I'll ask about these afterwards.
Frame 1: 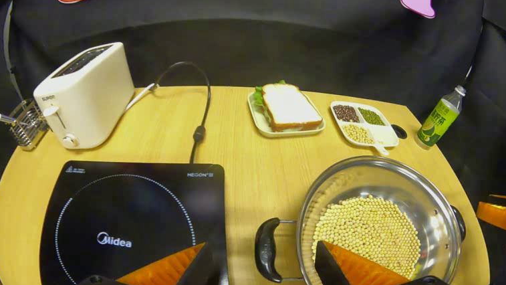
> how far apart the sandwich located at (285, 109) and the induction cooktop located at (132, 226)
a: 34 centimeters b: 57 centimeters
a
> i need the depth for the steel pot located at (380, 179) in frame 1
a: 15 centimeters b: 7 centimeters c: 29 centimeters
c
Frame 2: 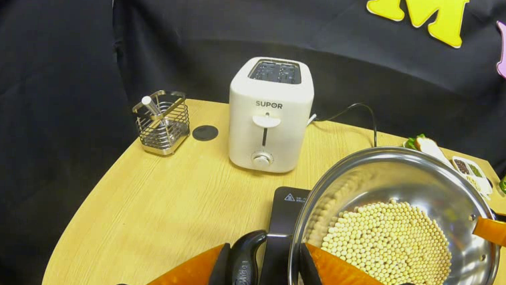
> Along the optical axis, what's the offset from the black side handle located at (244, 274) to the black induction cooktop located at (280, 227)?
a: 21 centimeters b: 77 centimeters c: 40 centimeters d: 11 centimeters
d
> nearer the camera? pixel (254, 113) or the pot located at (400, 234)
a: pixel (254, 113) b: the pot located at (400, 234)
b
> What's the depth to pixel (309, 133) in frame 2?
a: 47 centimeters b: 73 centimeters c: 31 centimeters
a
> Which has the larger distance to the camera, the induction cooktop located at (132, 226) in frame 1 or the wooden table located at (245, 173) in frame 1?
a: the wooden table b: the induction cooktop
a
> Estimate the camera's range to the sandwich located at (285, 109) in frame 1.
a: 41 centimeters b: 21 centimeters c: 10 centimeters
a
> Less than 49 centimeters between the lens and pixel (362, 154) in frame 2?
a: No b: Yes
b
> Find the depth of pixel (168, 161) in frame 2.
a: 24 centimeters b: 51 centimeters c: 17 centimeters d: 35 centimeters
d
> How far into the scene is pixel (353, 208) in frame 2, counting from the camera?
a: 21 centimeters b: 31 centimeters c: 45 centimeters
a
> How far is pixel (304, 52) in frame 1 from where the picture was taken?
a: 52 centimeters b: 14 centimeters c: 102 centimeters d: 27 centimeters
a
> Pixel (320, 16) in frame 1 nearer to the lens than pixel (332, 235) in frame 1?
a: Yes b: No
b
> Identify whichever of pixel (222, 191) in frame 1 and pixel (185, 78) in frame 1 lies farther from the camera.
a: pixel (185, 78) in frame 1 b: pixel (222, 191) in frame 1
a
